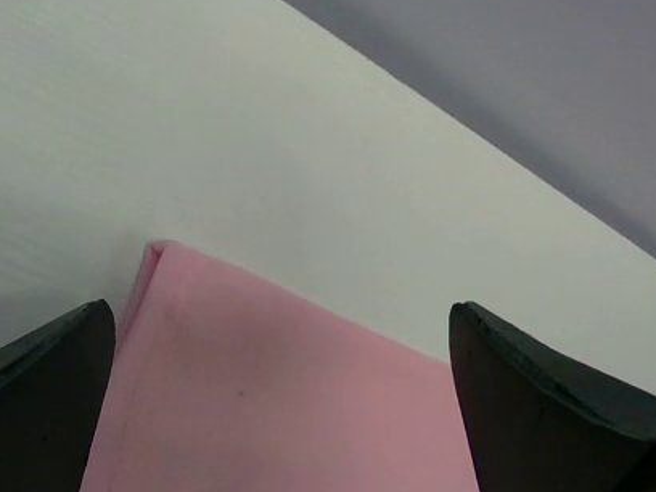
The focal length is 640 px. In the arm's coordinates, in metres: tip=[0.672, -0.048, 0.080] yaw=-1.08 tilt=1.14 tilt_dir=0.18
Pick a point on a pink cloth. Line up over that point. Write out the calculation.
Pink cloth: at (280, 475)
Going straight down, the gripper lands at: (189, 320)
Gap right in the image ≈ 0.035 m
Gap up in the image ≈ -0.049 m
Image right, in the arm's axes = (cos(yaw), sin(yaw)) = (cos(-1.08), sin(-1.08)) = (0.471, -0.882)
Image up, in the arm's axes = (-sin(yaw), cos(yaw)) = (0.882, 0.471)
Move = gap right × image right + gap up × image up = 0.035 × (0.471, -0.882) + (-0.049) × (0.882, 0.471) = (-0.027, -0.054) m
Goal = tip + move = (0.672, -0.048) + (-0.027, -0.054) = (0.645, -0.102) m
Distance to move = √((-0.027)² + (-0.054)²) = 0.060 m
Lined up before the move (within 0.02 m)? 0.060 ≥ 0.02, so no
